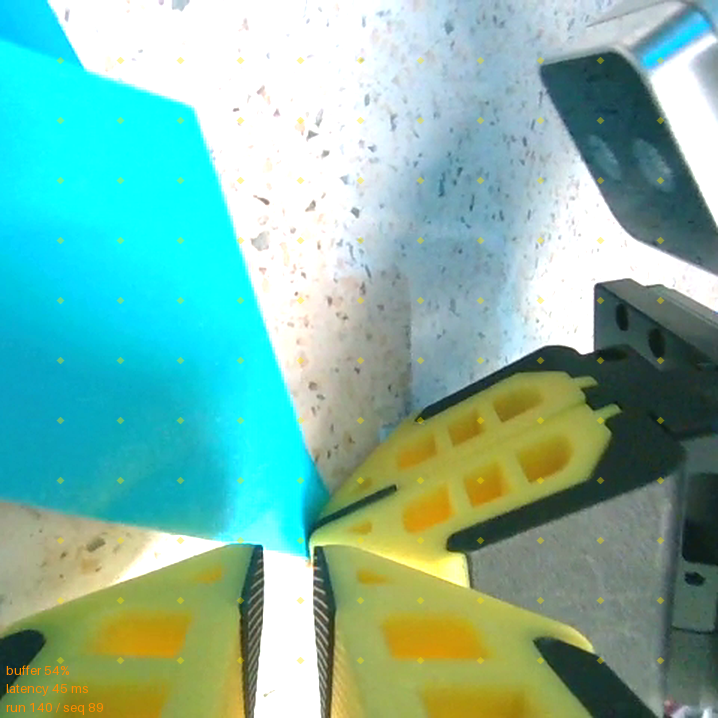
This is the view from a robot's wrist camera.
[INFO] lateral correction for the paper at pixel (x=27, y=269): left
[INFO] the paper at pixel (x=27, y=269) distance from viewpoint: 3.0 inches
